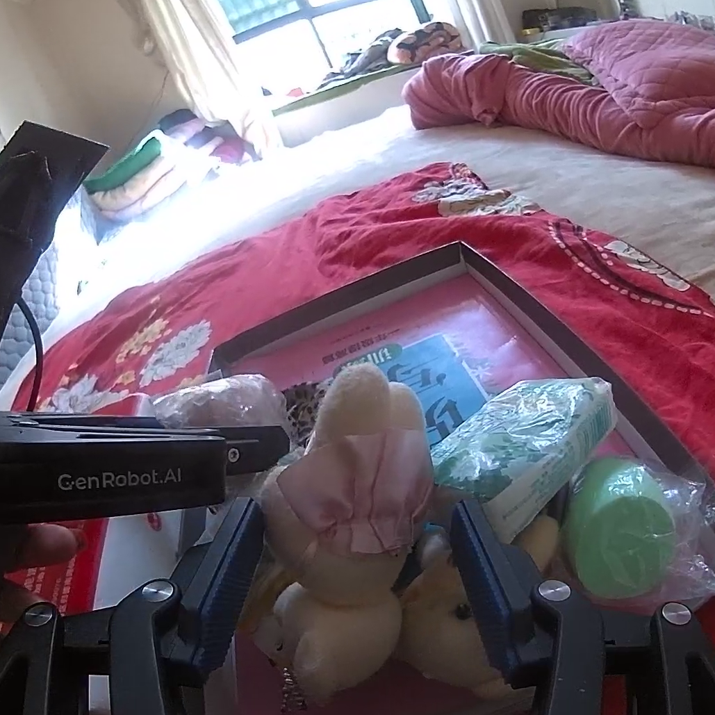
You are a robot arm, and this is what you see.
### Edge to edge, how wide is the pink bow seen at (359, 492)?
I'd say 0.042 metres.

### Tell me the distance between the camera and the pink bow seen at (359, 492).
The camera is 0.116 metres from the pink bow seen at (359, 492).

